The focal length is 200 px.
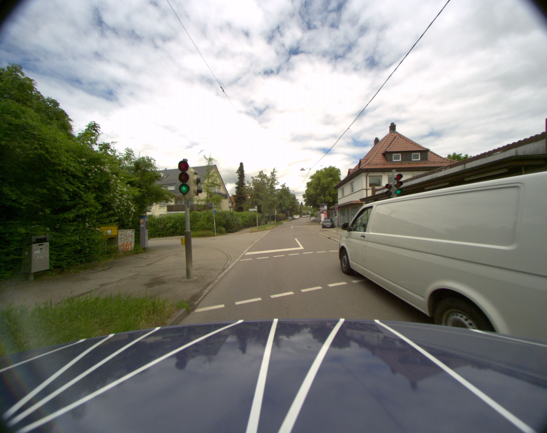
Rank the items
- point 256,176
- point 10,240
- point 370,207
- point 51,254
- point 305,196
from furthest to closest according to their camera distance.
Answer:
point 256,176, point 305,196, point 370,207, point 51,254, point 10,240

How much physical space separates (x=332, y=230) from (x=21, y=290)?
1065 inches

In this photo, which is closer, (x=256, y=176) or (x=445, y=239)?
(x=445, y=239)

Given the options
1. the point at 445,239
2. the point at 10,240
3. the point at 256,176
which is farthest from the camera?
the point at 256,176

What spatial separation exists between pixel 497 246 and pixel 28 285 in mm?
8593

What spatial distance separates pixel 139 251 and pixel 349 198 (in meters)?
23.9

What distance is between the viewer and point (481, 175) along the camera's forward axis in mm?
6899

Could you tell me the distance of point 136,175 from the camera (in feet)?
33.4

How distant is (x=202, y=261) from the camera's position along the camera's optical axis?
8.16m

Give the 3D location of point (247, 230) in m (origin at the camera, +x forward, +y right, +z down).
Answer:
(27.71, -3.70, 2.02)

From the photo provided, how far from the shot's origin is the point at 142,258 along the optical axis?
8922 millimetres

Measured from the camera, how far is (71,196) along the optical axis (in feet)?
18.2

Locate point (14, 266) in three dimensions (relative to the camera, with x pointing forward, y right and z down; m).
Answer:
(4.70, -6.11, 1.17)

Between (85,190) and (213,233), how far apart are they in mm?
15669

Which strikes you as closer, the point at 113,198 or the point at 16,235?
the point at 16,235

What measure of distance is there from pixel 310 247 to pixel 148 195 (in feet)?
31.4

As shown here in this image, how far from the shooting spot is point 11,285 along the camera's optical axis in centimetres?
466

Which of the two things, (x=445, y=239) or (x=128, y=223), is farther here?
(x=128, y=223)

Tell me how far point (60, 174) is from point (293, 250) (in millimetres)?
9181

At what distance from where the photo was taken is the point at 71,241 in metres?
5.87

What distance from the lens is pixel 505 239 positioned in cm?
164

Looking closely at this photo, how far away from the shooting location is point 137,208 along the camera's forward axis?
9707mm

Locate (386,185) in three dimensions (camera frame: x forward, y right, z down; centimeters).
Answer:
(2100, 1215, -325)
